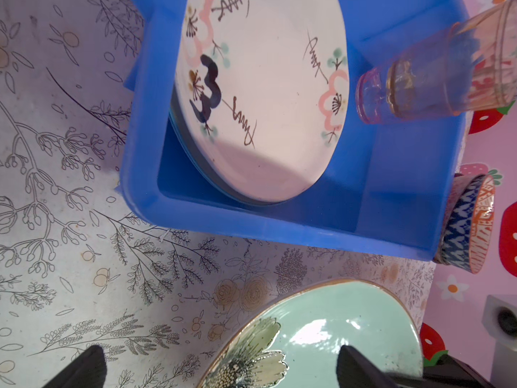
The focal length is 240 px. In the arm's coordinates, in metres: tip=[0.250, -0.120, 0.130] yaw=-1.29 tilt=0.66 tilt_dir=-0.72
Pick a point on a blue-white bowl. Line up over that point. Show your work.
Blue-white bowl: at (460, 218)
Where the gripper would land: (137, 271)
Gap right in the image ≈ 0.339 m
Gap up in the image ≈ 0.029 m
Image right, in the arm's axes = (cos(yaw), sin(yaw)) = (cos(-1.29), sin(-1.29)) = (0.277, -0.961)
Image up, in the arm's axes = (-sin(yaw), cos(yaw)) = (0.961, 0.277)
Move = gap right × image right + gap up × image up = 0.339 × (0.277, -0.961) + 0.029 × (0.961, 0.277) = (0.122, -0.318) m
Target = tip + move = (0.250, -0.120) + (0.122, -0.318) = (0.372, -0.438) m
Distance to move = √(0.122² + (-0.318)²) = 0.341 m
Lined up before the move (within 0.02 m)? 0.341 ≥ 0.02, so no
